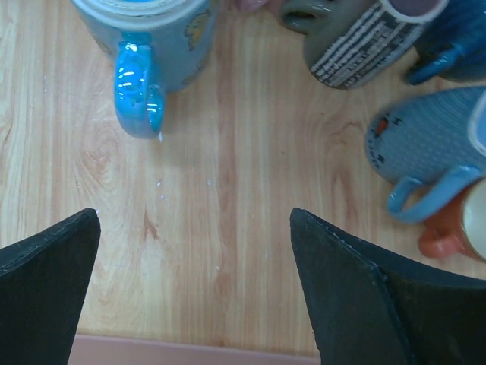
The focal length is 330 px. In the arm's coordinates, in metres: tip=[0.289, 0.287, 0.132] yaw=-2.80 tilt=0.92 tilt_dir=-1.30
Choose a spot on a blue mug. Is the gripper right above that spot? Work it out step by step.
Blue mug: at (444, 138)
Going straight down, the gripper lands at: (179, 209)
Offset right in the picture ~ 0.157 m
Offset up in the picture ~ 0.043 m
Picture right, in the arm's axes = (cos(yaw), sin(yaw)) = (cos(-2.80), sin(-2.80)) = (-0.942, -0.335)
Picture up, in the arm's axes = (-sin(yaw), cos(yaw)) = (0.335, -0.942)
Move = offset right * picture right + offset up * picture up = 0.157 * (-0.942, -0.335) + 0.043 * (0.335, -0.942) = (-0.133, -0.093) m
New position = tip + move = (0.289, 0.287) + (-0.133, -0.093) = (0.156, 0.194) m
Length of the move = sqrt((-0.133)**2 + (-0.093)**2) = 0.162 m
Lined up (within 0.02 m)? 0.162 >= 0.02, so no
